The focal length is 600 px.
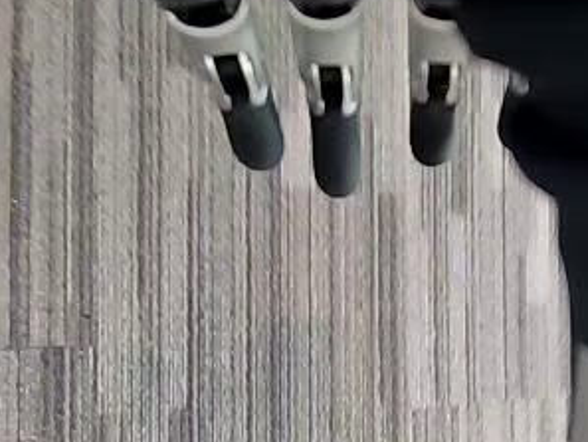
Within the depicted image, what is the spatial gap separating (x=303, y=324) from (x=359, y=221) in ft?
0.431

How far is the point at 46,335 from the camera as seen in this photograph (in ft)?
1.825

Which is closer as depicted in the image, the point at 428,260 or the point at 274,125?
the point at 274,125

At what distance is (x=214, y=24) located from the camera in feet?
0.463

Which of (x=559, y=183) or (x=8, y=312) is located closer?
(x=559, y=183)

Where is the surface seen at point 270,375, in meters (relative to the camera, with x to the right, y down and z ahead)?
(-0.024, 0.160, 0.619)

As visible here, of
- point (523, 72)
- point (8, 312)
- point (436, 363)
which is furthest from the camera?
point (436, 363)

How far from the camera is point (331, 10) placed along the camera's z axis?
0.489ft

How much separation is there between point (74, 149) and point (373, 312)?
33.4 cm

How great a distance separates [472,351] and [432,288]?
0.319ft

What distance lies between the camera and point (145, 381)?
57.9cm

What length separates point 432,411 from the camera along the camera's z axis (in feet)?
2.215

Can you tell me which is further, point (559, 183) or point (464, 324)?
point (464, 324)

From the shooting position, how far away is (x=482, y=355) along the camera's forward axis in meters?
0.704

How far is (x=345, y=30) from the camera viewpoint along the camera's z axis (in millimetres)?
159

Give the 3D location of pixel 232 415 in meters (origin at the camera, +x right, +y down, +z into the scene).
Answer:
(-0.061, 0.195, 0.603)

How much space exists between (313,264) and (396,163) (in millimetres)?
157

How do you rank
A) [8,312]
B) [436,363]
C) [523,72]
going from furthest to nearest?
[436,363]
[8,312]
[523,72]

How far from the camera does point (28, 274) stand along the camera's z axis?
558mm

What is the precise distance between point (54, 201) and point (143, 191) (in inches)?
2.90

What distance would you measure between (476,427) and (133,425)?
1.292 ft

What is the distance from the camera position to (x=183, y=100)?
2.032 ft

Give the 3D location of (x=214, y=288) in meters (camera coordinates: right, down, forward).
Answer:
(-0.076, 0.067, 0.610)
